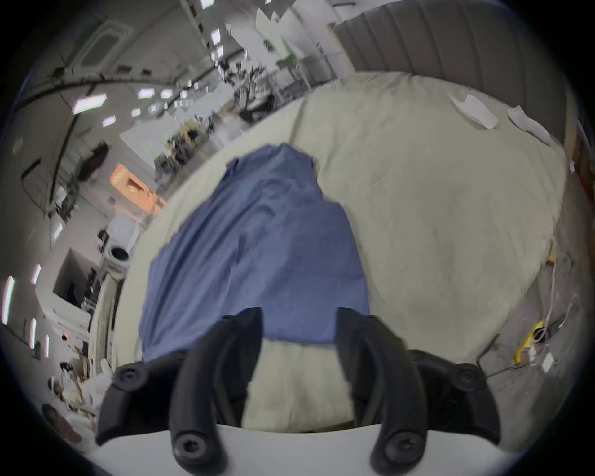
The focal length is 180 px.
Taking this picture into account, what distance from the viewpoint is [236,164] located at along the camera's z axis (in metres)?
0.476

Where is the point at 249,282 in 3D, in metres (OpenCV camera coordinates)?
(-0.064, 0.060, 0.229)

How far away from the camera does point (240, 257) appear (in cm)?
26.6

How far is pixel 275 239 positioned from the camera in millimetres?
242

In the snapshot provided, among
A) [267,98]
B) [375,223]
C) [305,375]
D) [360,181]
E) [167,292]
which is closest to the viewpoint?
[305,375]

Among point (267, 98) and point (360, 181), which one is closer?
point (360, 181)

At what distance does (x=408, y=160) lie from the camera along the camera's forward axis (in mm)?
222

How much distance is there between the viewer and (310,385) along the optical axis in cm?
13.5

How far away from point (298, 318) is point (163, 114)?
815.9 centimetres

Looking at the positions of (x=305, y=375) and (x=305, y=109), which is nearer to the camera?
(x=305, y=375)

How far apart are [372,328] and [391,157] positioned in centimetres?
27.3

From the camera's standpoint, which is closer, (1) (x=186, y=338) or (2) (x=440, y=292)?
(2) (x=440, y=292)

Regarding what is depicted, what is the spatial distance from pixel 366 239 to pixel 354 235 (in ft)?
0.054

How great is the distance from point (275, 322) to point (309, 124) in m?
0.523

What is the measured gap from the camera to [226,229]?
0.328 m

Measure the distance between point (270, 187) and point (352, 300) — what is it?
0.255 m

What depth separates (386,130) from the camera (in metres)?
0.284

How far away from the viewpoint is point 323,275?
187 mm

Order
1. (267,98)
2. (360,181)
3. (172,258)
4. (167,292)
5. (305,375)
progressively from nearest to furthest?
1. (305,375)
2. (360,181)
3. (167,292)
4. (172,258)
5. (267,98)

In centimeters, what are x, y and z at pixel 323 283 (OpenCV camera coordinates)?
(2.8, 4.8, 18.2)

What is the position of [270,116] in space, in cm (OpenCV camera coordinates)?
(-14.9, -67.2, 81.5)

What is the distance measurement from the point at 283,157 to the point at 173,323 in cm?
43.0

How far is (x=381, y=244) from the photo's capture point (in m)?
0.182
